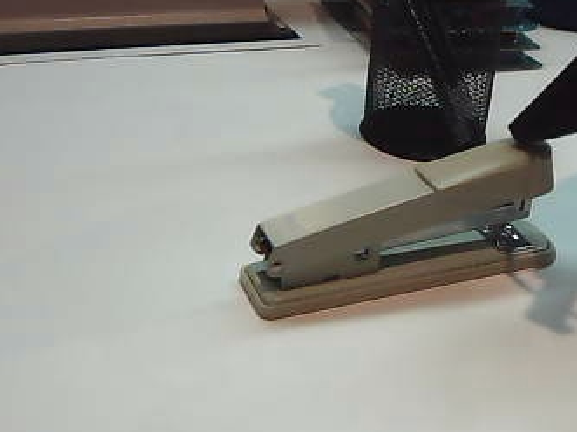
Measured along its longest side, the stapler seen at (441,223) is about 13.4 cm.
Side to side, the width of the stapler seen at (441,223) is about 5.2 cm.
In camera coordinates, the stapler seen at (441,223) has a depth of 36.6 cm.
